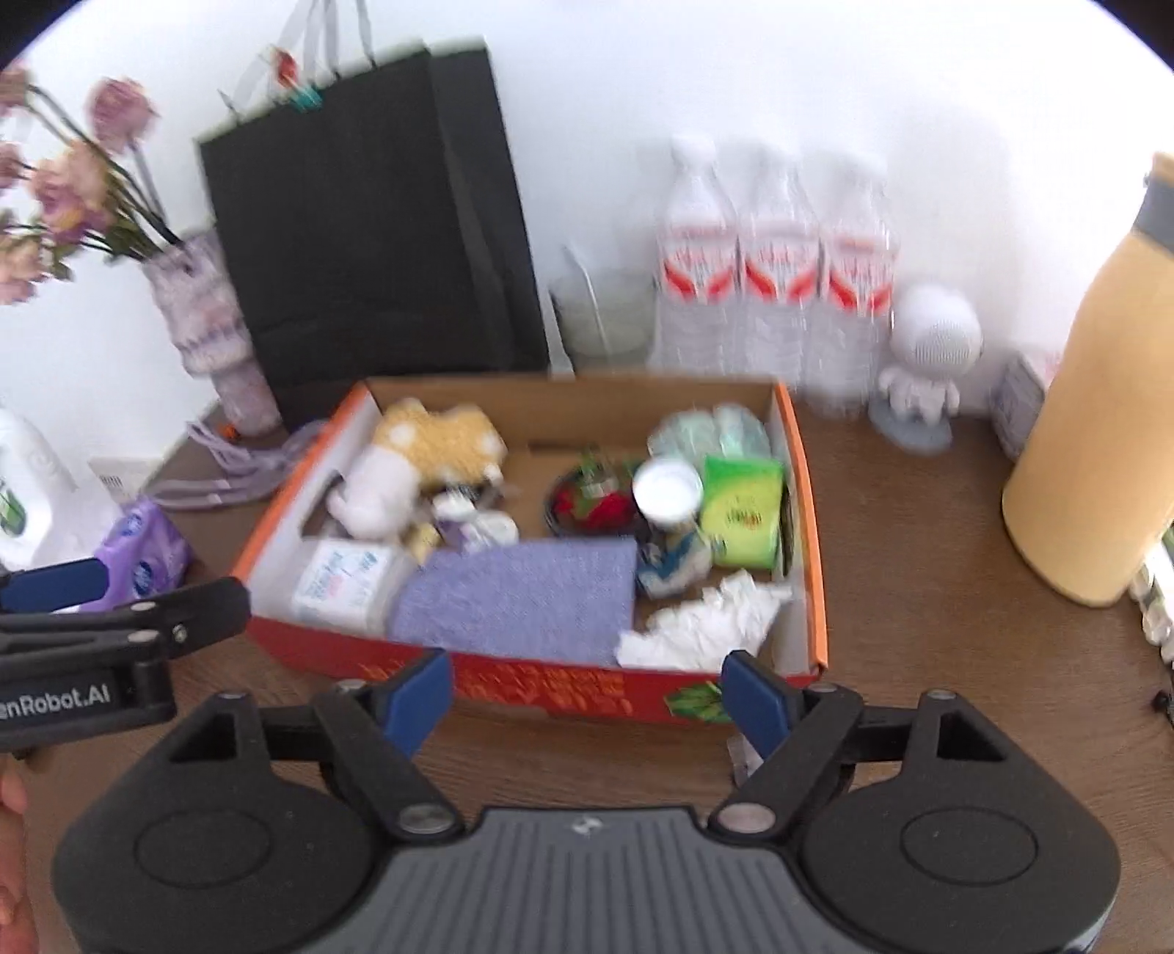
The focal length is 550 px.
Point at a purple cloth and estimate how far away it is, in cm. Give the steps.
Pixel: (552, 601)
Edge pixels: (405, 587), (633, 603)
Apparent size = √((633 − 405)² + (603 − 587)²) = 229 px
Physical size ≈ 13.9 cm
Depth = focal length × physical size / apparent size = 550 × 13.9 / 229 = 33.4 cm
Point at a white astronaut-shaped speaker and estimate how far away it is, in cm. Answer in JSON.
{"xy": [935, 343], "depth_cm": 33.6}
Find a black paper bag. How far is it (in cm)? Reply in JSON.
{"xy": [373, 230], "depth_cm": 32.8}
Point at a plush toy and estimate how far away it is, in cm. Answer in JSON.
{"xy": [417, 452], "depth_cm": 38.0}
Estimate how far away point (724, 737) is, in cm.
26.6
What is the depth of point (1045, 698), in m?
0.241
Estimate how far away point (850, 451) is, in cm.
40.5
